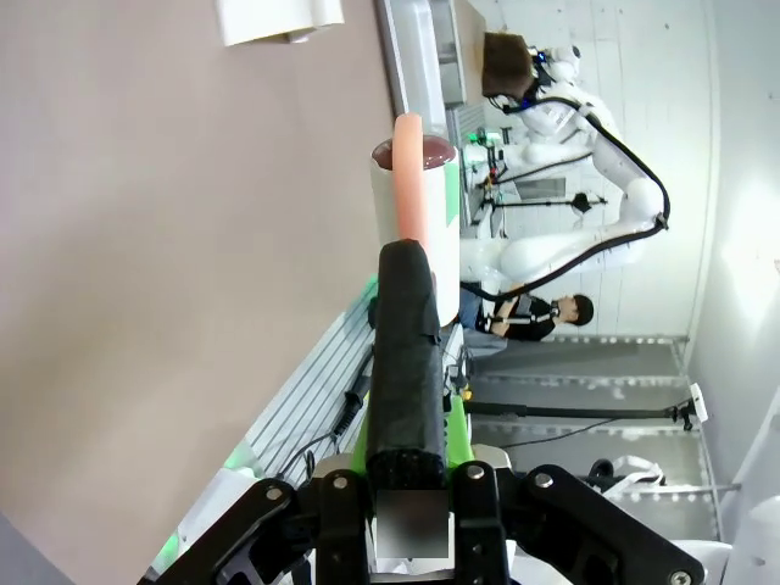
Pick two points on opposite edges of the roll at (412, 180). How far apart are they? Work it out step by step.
Actual size ≈ 1.2 cm
Opposite edges: (394, 181), (424, 180)
Apparent size = √((424 - 394)² + (181 - 180)²) = 30 px
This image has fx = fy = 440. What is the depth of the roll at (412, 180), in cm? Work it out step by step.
Depth = focal length · actual size / apparent size = 440 · 1.2 / 30 = 17.6 cm
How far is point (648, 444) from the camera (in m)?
3.15
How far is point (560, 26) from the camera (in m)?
2.96
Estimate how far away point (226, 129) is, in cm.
35.6
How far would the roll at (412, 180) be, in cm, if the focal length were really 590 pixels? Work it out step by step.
Depth = focal length · actual size / apparent size = 590 · 1.2 / 30 = 23.6 cm
